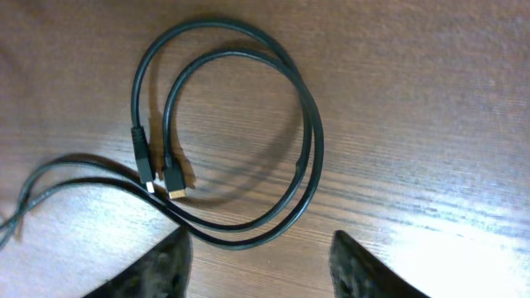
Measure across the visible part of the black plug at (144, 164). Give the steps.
Actual size ≈ 5.3 cm
Edges: (135, 128), (151, 192)
Size in pixels = √((151 - 135)² + (192 - 128)²) = 66 px
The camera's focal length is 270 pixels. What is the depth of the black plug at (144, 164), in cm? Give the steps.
Distance from the camera = focal length · actual size / size in pixels = 270 · 5.3 / 66 = 21.7 cm
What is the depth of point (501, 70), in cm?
14.6
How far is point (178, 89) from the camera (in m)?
0.196
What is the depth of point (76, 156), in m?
0.242
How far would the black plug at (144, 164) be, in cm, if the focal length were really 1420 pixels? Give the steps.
Distance from the camera = focal length · actual size / size in pixels = 1420 · 5.3 / 66 = 114.0 cm
